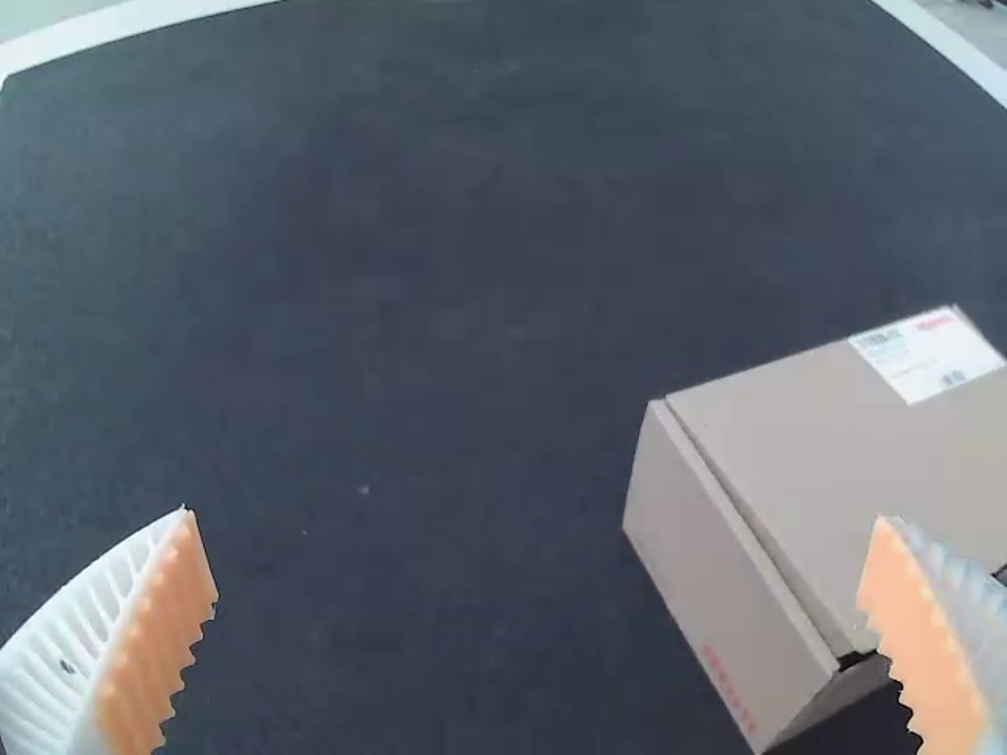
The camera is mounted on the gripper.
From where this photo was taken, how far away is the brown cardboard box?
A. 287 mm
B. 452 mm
A
